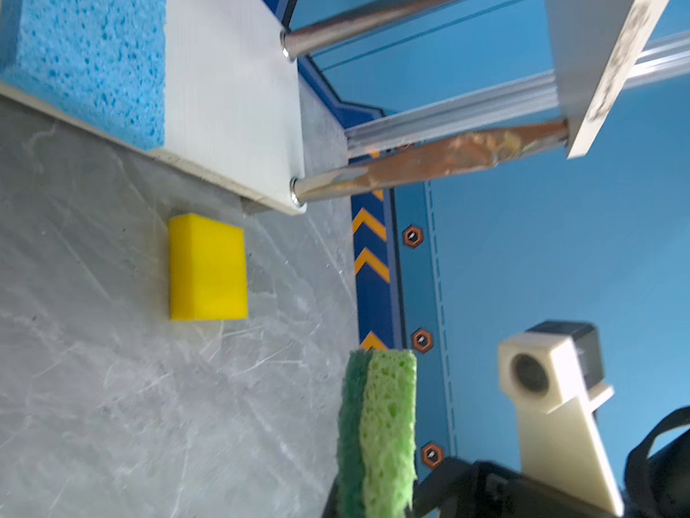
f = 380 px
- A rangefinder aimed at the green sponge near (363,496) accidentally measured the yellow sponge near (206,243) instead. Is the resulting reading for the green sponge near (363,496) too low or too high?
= too high
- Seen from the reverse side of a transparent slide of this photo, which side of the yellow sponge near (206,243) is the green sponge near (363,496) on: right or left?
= left
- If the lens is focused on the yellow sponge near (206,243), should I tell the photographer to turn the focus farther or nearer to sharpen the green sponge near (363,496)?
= nearer
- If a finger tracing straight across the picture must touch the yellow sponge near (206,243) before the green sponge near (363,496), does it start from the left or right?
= left
